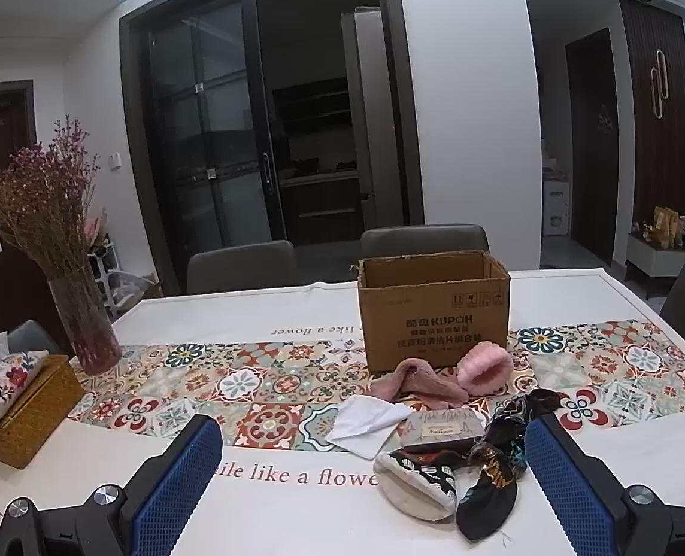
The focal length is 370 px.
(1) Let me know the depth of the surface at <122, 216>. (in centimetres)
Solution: It's roughly 192 cm from the lens.
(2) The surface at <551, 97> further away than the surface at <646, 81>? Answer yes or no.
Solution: Yes
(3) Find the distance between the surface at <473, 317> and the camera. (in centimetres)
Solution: Maybe 53 cm.
